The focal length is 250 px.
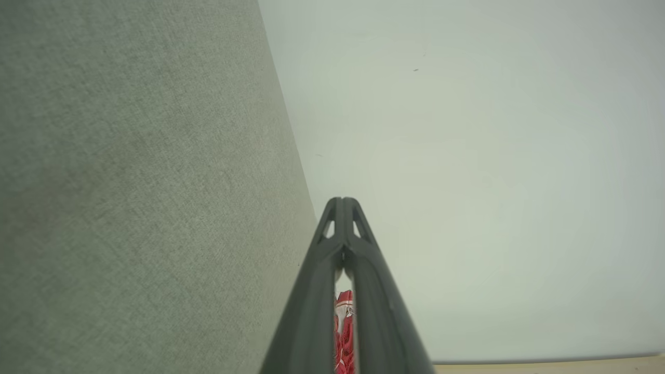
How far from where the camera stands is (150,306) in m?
0.146

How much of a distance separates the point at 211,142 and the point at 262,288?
161 millimetres

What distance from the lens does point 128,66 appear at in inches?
5.48

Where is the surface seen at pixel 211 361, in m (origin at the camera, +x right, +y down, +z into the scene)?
(-0.096, 0.128, 0.192)

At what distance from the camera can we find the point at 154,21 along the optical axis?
0.159 meters

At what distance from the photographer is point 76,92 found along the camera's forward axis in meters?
0.113

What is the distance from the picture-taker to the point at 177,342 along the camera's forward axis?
0.163m

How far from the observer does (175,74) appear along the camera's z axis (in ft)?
0.572

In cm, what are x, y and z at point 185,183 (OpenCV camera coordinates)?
(-10.5, -1.1, 17.7)

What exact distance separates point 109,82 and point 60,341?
0.128 m

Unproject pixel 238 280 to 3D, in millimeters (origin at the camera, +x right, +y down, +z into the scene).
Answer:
(-87, 76, 231)

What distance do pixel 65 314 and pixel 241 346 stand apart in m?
0.155

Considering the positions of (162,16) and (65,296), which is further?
(162,16)

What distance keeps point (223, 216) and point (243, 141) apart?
88 mm

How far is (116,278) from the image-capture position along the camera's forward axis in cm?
12.8

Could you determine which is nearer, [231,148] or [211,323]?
[211,323]

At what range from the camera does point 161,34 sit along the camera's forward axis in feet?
0.539

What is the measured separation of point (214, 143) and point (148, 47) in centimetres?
7.8

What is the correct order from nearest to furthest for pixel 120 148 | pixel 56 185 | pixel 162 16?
pixel 56 185 < pixel 120 148 < pixel 162 16

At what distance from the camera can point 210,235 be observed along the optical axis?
0.650 ft

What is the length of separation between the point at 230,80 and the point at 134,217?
0.561 feet

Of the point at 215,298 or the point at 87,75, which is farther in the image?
the point at 215,298

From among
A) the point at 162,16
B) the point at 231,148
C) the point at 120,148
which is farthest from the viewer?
the point at 231,148
